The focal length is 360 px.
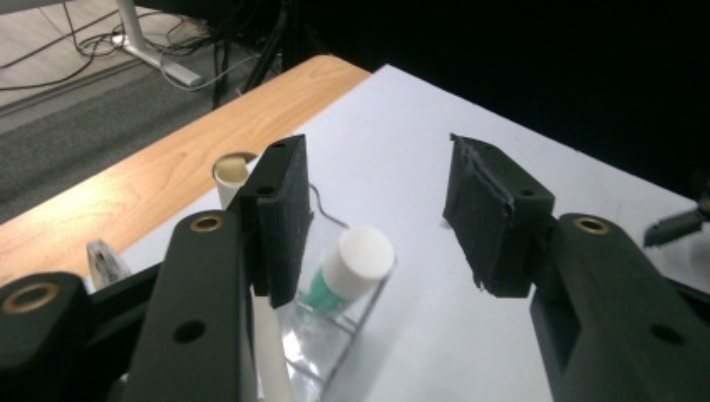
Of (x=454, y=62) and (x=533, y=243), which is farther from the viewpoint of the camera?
(x=454, y=62)

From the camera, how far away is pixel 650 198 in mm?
375

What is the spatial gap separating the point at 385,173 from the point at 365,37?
1037 mm

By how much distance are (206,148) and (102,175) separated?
0.09 metres

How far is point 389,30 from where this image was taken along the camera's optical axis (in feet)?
3.81

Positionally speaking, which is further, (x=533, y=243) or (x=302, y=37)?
(x=302, y=37)

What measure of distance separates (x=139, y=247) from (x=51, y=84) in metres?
1.59

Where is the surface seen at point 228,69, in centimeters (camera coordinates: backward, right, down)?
(-163.9, -57.1, -59.6)

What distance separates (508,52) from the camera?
3.317 ft

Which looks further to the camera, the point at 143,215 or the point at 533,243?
the point at 143,215

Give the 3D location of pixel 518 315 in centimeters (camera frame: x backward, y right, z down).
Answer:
(-25.6, 11.5, 8.1)

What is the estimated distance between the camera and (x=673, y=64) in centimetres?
84.7

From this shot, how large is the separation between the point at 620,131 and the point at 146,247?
1.15 meters

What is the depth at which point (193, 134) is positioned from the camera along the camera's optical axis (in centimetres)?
36.4

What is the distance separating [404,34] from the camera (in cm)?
114.2

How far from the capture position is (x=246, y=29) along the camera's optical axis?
1674 mm

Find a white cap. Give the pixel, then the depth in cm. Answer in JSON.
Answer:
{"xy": [362, 258], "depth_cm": 16.9}

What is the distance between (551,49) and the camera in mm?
953
